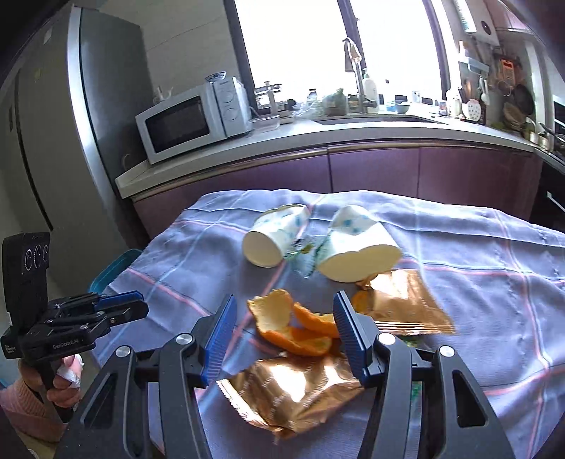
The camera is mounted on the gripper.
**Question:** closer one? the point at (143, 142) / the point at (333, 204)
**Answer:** the point at (333, 204)

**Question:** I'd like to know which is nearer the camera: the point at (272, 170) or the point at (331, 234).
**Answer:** the point at (331, 234)

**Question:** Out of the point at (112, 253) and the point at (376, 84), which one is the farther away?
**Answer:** the point at (376, 84)

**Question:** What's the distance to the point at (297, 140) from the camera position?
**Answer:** 58.6 centimetres

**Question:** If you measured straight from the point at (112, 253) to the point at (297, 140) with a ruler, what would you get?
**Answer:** 81.8 centimetres

